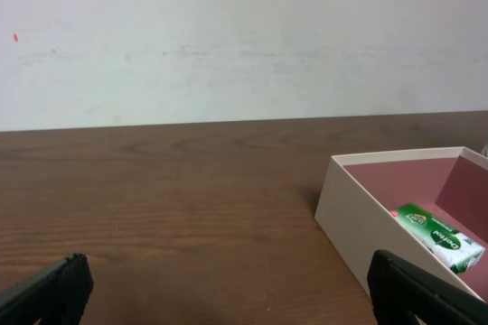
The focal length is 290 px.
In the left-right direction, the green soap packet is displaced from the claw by 228 millimetres right.
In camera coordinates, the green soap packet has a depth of 286 millimetres.
